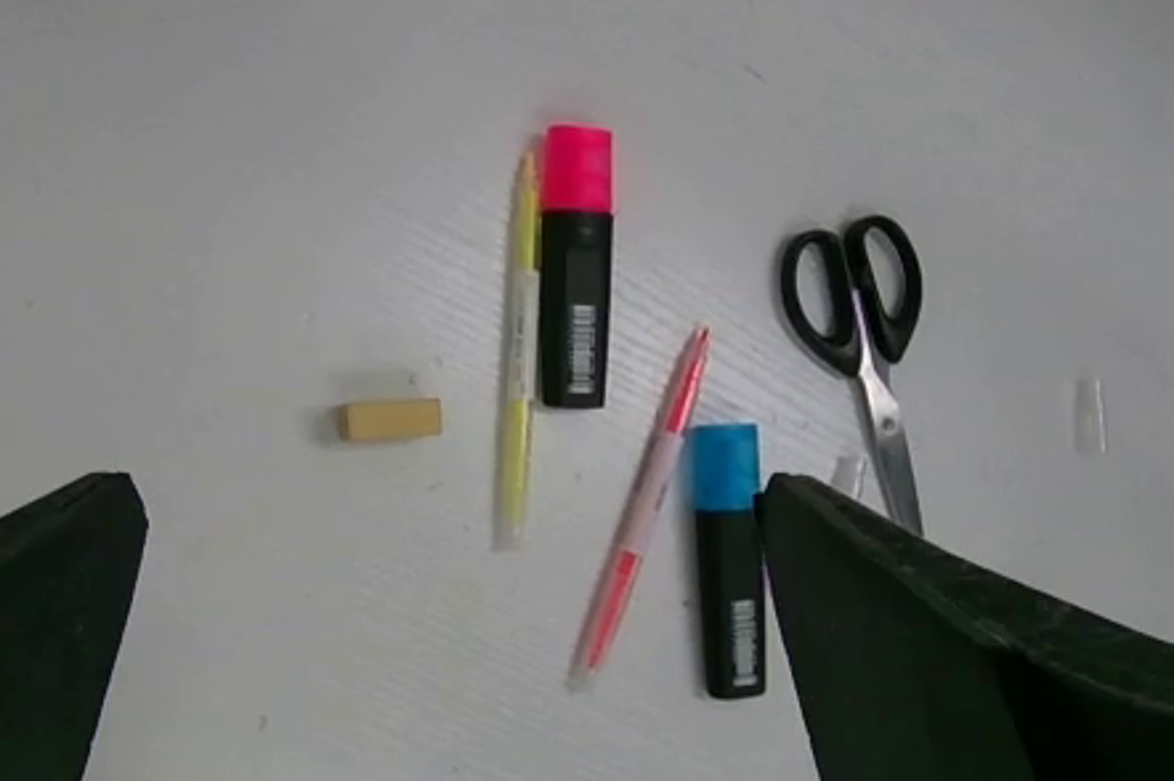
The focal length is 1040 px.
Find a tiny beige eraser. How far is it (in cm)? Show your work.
Location: (367, 421)
Edges: (341, 419), (439, 419)
Apparent size = 439 - 341 = 98 px
Actual size ≈ 3.3 cm
Distance from the camera = focal length × actual size / apparent size = 1040 × 3.3 / 98 = 35.0 cm
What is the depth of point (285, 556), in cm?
36.0
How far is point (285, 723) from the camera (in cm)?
35.6
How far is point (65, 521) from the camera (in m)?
0.124
